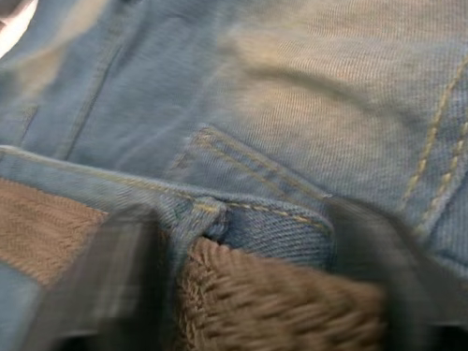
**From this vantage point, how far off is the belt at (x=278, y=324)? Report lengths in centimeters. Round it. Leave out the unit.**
6

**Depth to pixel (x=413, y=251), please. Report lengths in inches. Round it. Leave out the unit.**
3

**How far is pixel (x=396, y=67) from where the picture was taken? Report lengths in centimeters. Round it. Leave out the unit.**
11

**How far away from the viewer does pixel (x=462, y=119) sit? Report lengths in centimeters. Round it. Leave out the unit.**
10

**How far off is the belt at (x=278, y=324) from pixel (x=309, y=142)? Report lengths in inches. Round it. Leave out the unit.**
3

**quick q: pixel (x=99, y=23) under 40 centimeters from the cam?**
yes

